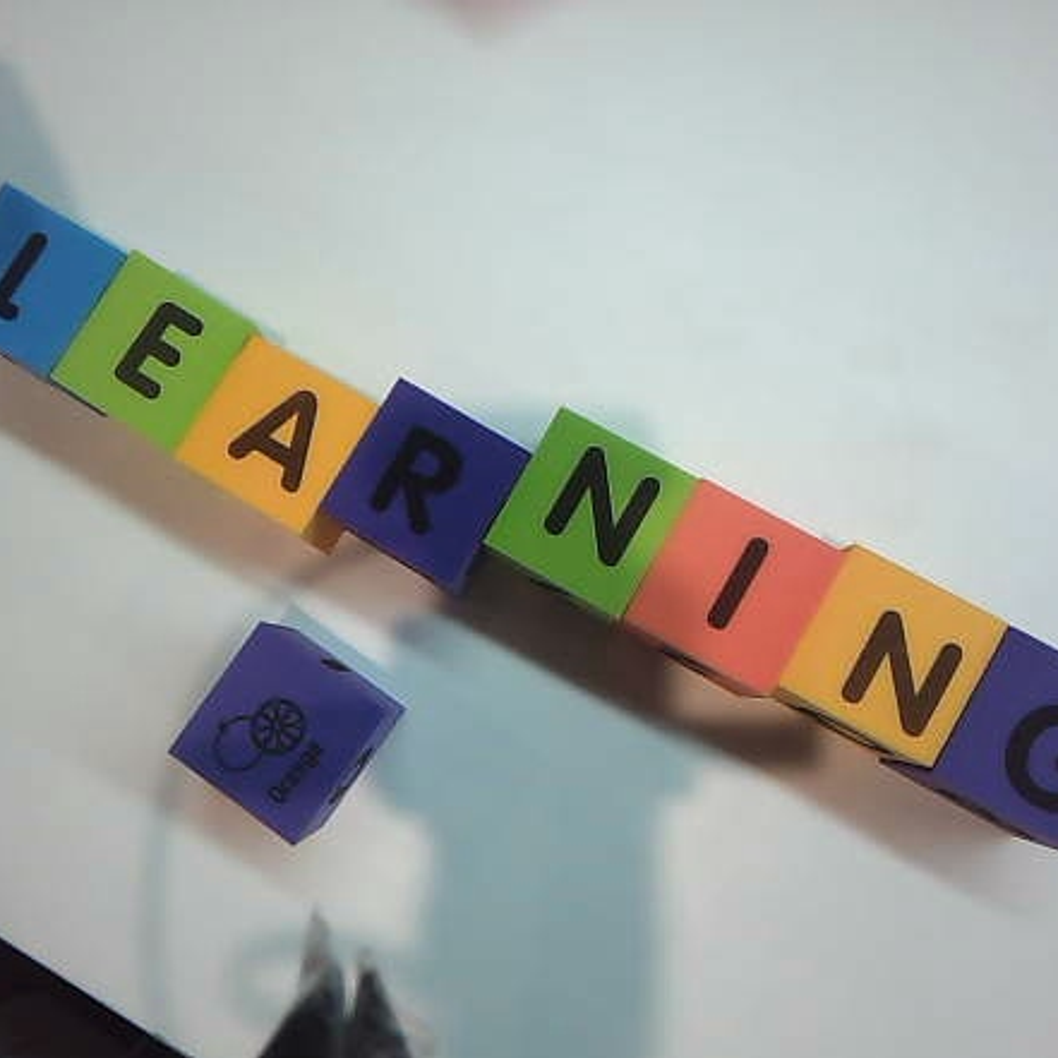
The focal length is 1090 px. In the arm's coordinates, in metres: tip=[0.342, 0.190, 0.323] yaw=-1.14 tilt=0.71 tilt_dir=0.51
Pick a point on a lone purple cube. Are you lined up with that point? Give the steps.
Lone purple cube: at (286, 732)
Spot straight below the gripper: (490, 803)
Gap right in the picture ≈ -0.064 m
Gap up in the picture ≈ 0.023 m
Picture right, in the arm's axes = (cos(yaw), sin(yaw)) = (cos(-1.14), sin(-1.14)) = (0.418, -0.909)
Picture up, in the arm's axes = (-sin(yaw), cos(yaw)) = (0.909, 0.418)
Move = gap right · picture right + gap up · picture up = -0.064 · (0.418, -0.909) + 0.023 · (0.909, 0.418) = (-0.006, 0.068) m
Target = tip + move = (0.342, 0.190) + (-0.006, 0.068) = (0.336, 0.258) m
Distance to move = √((-0.006)² + 0.068²) = 0.068 m
Lined up (within 0.02 m)? 0.068 ≥ 0.02, so no
